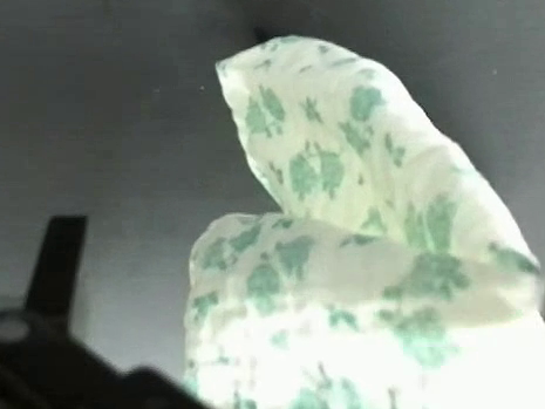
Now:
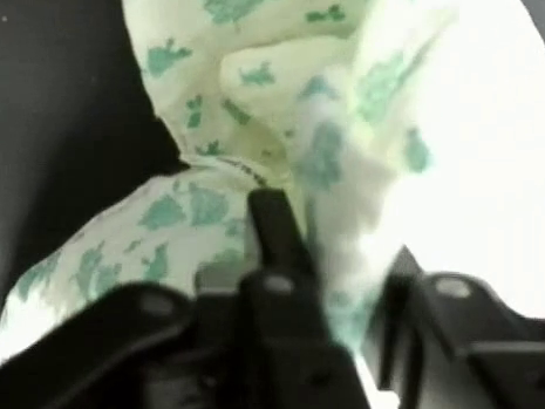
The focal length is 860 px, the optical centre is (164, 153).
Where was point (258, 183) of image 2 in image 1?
moved
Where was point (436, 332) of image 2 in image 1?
on the gripper
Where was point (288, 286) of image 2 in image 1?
on the gripper
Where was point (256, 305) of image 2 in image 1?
on the gripper
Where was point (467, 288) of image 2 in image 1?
on the gripper
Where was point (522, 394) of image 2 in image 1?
on the gripper
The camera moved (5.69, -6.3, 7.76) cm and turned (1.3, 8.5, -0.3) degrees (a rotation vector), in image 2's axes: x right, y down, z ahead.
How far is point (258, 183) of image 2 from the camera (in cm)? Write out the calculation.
Match in image 1: it moved, so can't triangulate
Depth by eye ≈ 19.8 cm
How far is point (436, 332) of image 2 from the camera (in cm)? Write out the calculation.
Match in image 1: it moves with the camera, so can't triangulate
Depth by eye ≈ 11.6 cm
